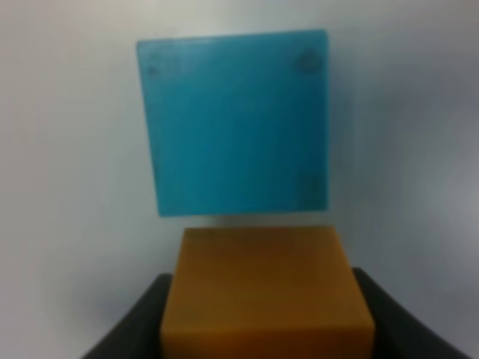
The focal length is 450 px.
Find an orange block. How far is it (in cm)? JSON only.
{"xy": [263, 293], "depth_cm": 10.0}
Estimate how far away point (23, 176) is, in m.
0.146
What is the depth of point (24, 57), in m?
0.135
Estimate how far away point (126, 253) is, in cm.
15.6
